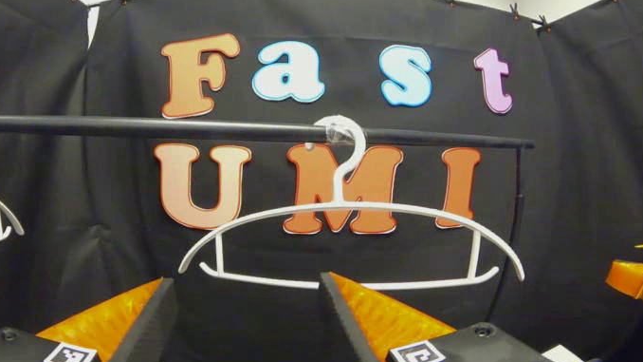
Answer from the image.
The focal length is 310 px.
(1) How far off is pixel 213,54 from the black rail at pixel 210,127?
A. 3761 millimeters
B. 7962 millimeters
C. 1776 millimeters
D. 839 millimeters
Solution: D.
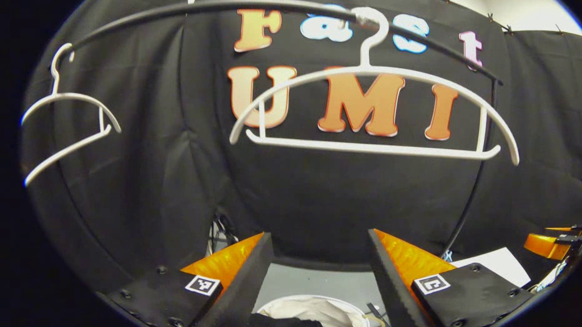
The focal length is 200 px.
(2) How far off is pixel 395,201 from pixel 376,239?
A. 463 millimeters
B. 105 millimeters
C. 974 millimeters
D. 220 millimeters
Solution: C.
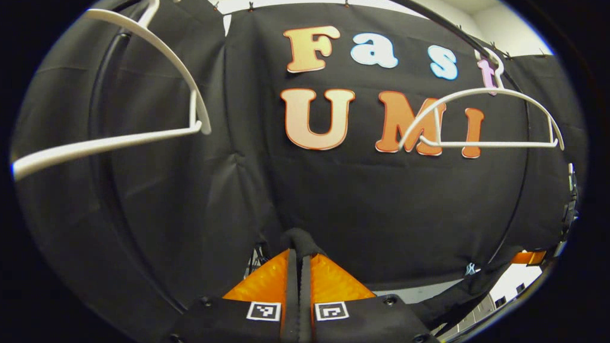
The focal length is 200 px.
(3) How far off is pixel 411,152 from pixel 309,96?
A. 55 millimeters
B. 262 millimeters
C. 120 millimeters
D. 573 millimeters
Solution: D.
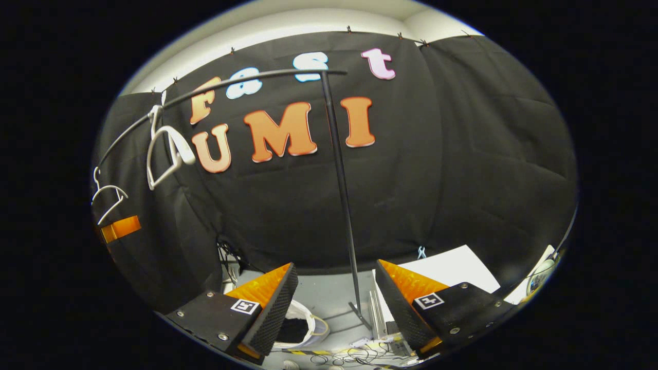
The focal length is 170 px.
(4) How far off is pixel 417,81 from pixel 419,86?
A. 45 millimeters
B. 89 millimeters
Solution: A.
